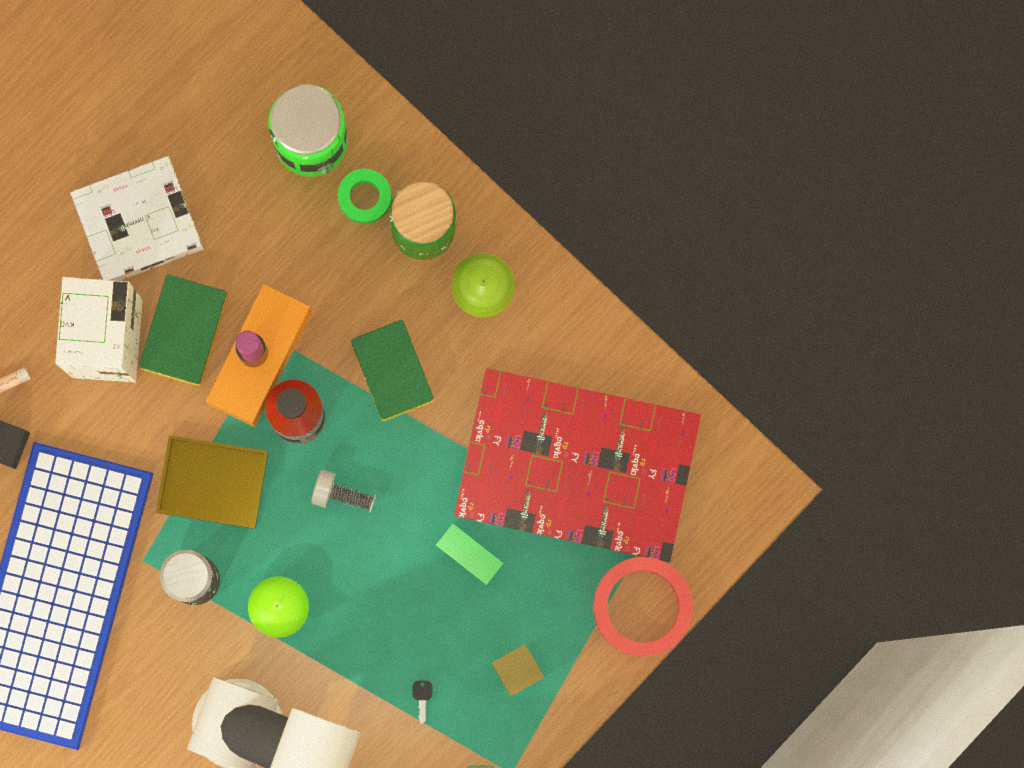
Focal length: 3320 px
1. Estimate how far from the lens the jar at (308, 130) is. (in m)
3.41 metres
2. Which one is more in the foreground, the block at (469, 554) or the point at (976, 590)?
the block at (469, 554)
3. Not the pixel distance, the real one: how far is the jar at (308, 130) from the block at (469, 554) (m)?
0.48 metres
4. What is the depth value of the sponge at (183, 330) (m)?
3.50 metres
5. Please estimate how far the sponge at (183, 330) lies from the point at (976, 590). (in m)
1.36 metres
